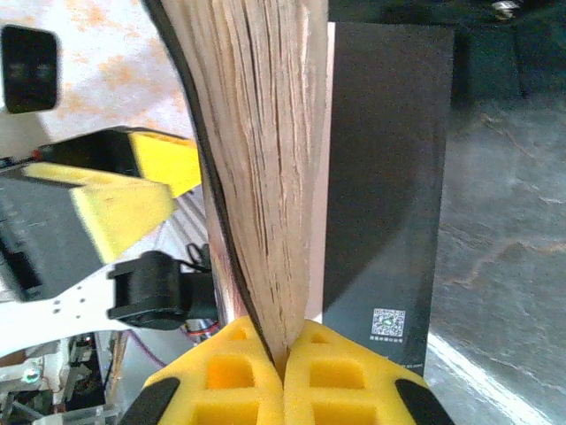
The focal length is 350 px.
> Estimate the camera's range to the spot at column 407, row 316.
Roughly 15.4 cm.
> What depth does the camera see the spot at column 57, row 67 at?
Estimated at 19.9 cm.
> The spot at column 436, row 321 — depth?
I'd say 26.4 cm.
> Need depth of the spot at column 397, row 169 from the camera.
14.8 cm.
> Please report how much more distance separates the camera from the spot at column 493, row 167 than from the spot at column 203, row 373.
Around 18.3 cm, I think.
